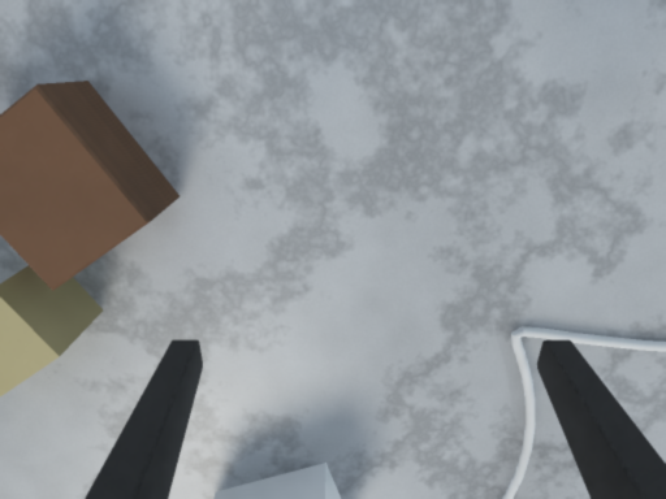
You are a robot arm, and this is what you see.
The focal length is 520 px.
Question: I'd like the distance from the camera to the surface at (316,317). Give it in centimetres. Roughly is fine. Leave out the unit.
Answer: 22

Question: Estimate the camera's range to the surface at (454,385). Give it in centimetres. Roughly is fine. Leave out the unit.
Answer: 23

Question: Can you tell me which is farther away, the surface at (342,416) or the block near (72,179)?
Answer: surface at (342,416)

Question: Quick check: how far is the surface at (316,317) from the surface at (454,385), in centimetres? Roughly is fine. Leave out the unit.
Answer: 7

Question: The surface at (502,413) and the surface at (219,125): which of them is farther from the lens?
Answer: surface at (502,413)

